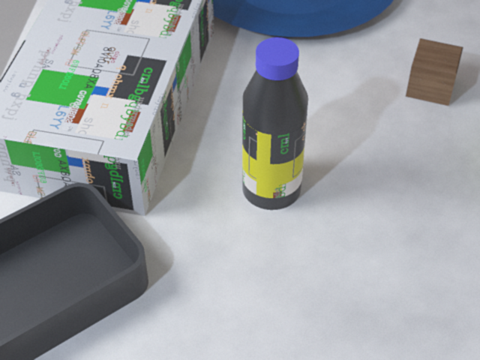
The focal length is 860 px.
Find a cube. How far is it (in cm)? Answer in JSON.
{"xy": [433, 71], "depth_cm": 73.6}
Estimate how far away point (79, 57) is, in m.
0.703
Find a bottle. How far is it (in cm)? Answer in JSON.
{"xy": [274, 127], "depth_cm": 61.1}
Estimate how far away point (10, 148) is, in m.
0.649
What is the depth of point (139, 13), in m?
0.741
